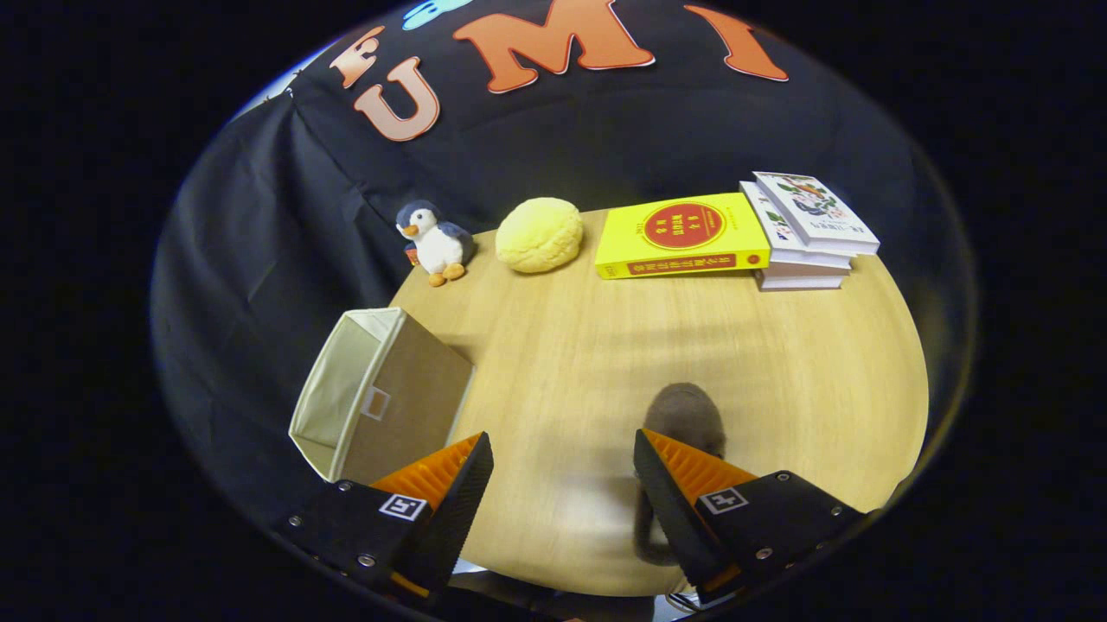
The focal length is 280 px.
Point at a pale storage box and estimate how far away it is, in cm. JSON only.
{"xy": [386, 387], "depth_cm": 26.7}
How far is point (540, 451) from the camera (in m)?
0.318
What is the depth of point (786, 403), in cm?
24.4
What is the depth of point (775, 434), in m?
0.229
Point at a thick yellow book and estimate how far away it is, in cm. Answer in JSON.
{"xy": [694, 234], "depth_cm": 37.4}
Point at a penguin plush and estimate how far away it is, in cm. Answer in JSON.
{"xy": [444, 240], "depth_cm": 56.8}
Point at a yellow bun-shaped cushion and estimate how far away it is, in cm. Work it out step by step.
Position in the image: (540, 234)
Edges: (496, 235), (582, 235)
Apparent size = 582 - 496 = 86 px
Real size: about 14.9 cm
Distance = focal length * real size / apparent size = 280 * 14.9 / 86 = 48.5 cm
